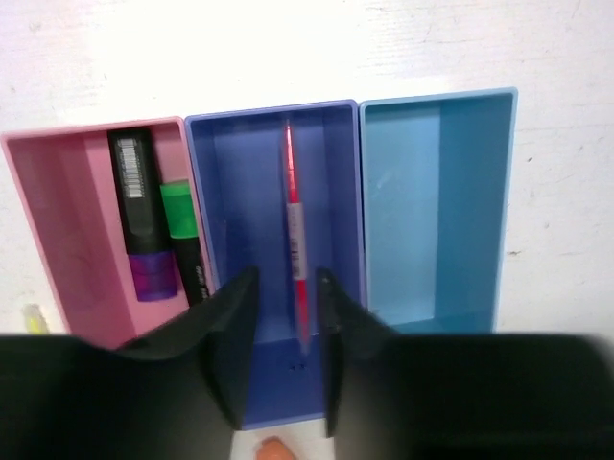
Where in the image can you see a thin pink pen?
(293, 212)

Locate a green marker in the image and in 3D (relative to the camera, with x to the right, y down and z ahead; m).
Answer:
(180, 216), at (-0.070, -0.010, 0.221)

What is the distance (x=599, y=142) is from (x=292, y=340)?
0.844 feet

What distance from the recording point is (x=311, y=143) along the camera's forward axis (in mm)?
234

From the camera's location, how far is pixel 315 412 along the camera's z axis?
0.684ft

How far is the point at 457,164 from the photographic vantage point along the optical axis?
0.226 metres

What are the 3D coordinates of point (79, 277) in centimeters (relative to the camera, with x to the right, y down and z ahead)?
(-11.6, 2.3, 19.7)

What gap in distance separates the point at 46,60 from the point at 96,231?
9.8 cm

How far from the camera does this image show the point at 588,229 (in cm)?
28.0

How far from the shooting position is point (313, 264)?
0.849 feet

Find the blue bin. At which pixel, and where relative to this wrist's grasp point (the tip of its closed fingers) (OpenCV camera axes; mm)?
[235,192], offset (-35, -43, 88)

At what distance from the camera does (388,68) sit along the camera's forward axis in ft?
0.750

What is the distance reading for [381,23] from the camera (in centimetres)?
22.0

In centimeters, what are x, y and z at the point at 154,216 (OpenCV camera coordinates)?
(-8.5, -1.0, 22.1)

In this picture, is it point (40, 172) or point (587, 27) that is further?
point (587, 27)

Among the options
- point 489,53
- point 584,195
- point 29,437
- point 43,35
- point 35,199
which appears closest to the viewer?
point 29,437

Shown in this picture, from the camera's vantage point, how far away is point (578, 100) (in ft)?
0.815

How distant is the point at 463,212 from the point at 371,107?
8.4 centimetres

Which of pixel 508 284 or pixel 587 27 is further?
pixel 508 284

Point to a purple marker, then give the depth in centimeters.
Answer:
(145,220), 22.0 centimeters

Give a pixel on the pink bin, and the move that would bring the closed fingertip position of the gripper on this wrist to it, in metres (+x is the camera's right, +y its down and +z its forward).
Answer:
[67,220], offset (-0.114, -0.023, 0.043)

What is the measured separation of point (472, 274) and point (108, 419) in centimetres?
22.0

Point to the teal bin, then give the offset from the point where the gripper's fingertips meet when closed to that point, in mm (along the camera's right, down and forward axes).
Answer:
[422, 192], offset (88, -45, 103)
